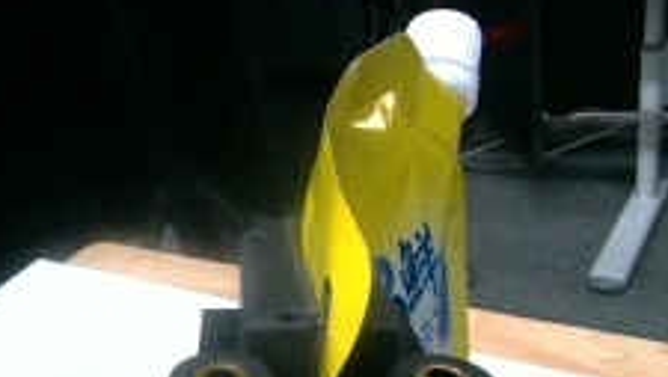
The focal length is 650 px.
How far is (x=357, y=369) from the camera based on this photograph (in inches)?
3.11

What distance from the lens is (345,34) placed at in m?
1.711

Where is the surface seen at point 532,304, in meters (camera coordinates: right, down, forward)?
(0.434, 0.261, 1.503)

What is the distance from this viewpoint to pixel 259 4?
1.412 meters

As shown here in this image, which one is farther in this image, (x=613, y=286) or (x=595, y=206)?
(x=595, y=206)

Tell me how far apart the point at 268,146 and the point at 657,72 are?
88.7 cm

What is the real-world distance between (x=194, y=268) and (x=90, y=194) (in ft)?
3.025

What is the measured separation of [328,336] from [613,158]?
210.3 centimetres

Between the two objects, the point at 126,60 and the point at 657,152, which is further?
the point at 657,152

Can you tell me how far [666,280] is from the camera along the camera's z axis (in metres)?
1.506

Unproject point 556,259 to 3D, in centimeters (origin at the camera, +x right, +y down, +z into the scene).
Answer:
(52.3, 17.5, 163.8)

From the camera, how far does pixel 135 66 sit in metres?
1.381

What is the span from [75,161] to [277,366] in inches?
55.08

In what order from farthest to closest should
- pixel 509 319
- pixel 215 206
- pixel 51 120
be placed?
pixel 215 206 → pixel 51 120 → pixel 509 319

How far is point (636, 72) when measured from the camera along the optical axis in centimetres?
206.3

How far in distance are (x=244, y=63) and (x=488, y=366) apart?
1.086 metres

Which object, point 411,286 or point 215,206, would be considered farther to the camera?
point 215,206

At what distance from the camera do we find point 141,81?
55.00 inches

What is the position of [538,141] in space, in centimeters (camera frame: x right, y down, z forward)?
(56.2, -12.7, 194.1)

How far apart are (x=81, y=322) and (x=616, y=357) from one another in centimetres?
40.3

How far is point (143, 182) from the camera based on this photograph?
5.078ft

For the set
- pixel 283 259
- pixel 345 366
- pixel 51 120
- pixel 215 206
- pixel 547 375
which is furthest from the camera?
pixel 215 206

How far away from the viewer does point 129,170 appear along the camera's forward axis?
59.24 inches
